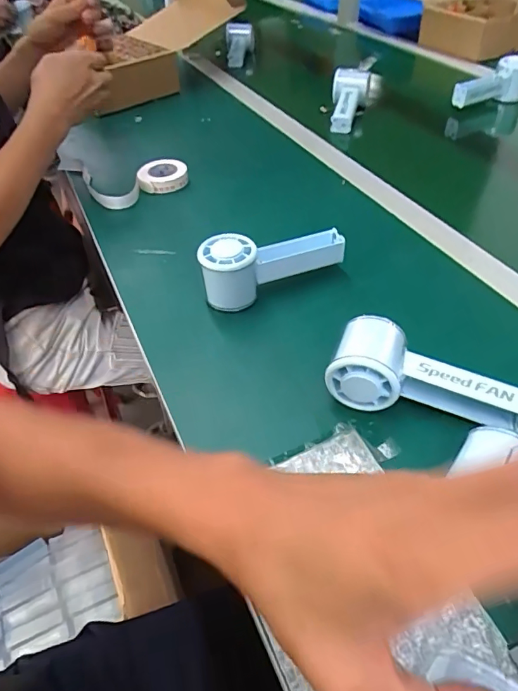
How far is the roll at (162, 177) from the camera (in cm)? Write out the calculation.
Edges: (136, 176), (188, 177)
True size ≈ 7.4 cm
Size in pixels = sqrt((188 - 136)^2 + (177 - 176)^2) = 52 px
Focal length ≈ 470 px
Depth = focal length * true size / size in pixels = 470 * 7.4 / 52 = 66.9 cm
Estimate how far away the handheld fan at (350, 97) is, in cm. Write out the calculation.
Edges: (353, 68), (342, 134)
True size ≈ 11.6 cm
Size in pixels = sqrt((353 - 342)^2 + (134 - 68)^2) = 67 px
Depth = focal length * true size / size in pixels = 470 * 11.6 / 67 = 81.4 cm
